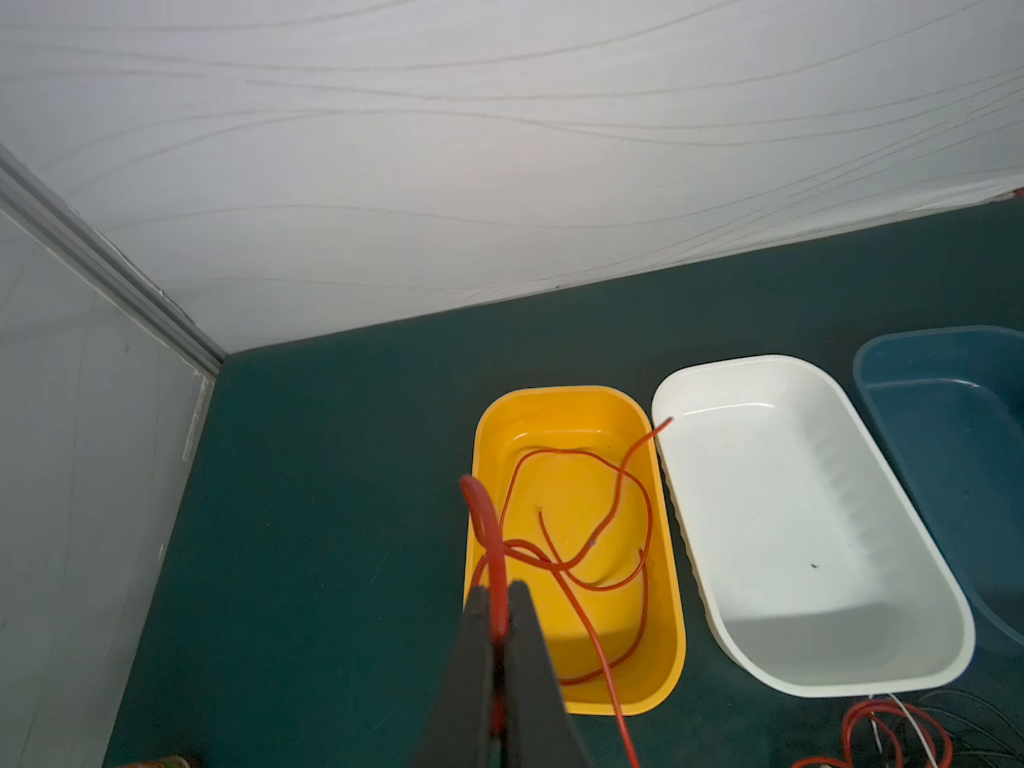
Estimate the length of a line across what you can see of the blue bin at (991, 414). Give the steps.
Actual size: about 25.1 cm
Opposite edges: (983, 326), (983, 646)
Apparent size = 646 - 326 = 320 px
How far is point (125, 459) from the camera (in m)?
0.493
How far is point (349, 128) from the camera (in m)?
0.419
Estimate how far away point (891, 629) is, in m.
0.324
